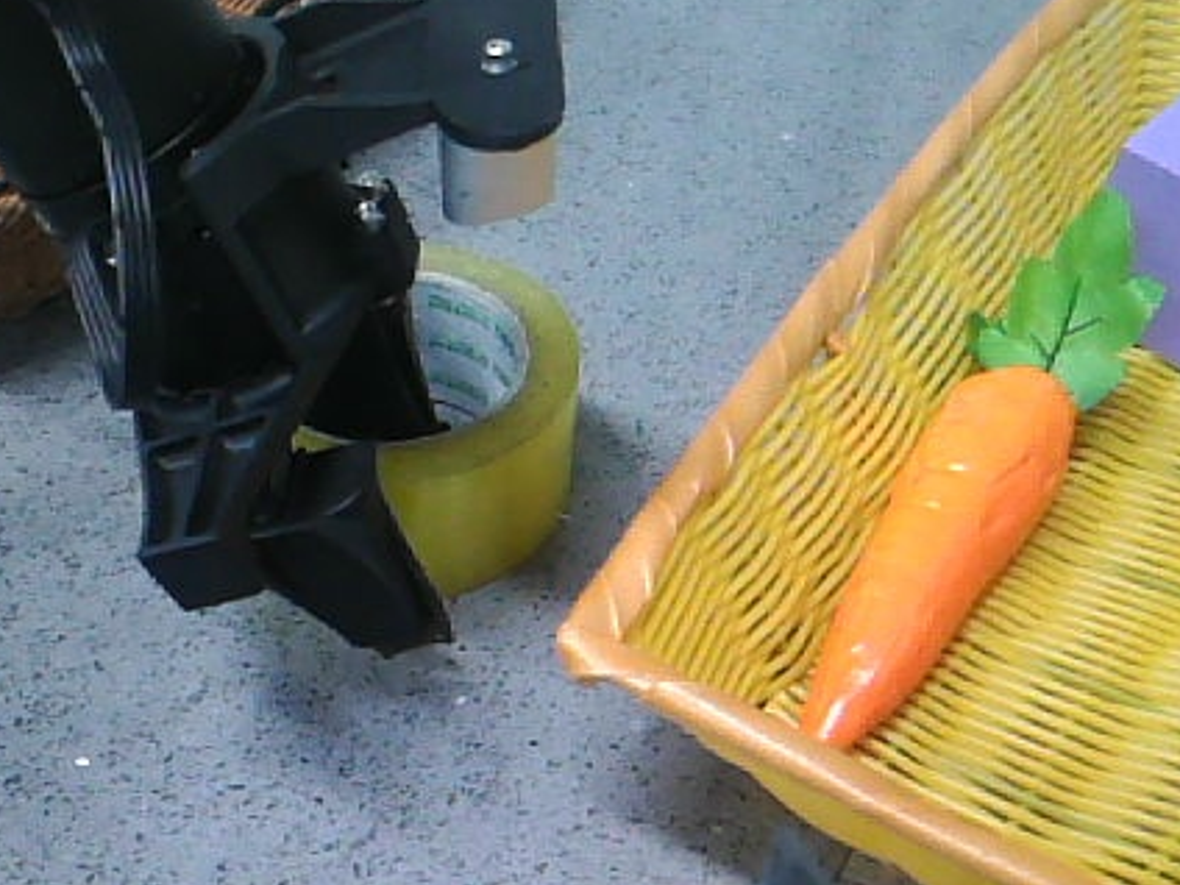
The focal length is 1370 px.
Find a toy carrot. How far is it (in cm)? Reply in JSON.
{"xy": [983, 468], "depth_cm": 36.3}
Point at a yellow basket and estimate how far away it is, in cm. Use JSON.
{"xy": [1083, 780], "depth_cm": 34.0}
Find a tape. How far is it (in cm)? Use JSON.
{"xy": [477, 493], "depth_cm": 37.0}
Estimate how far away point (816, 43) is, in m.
0.594
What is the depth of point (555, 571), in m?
0.401
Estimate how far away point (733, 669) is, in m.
0.337
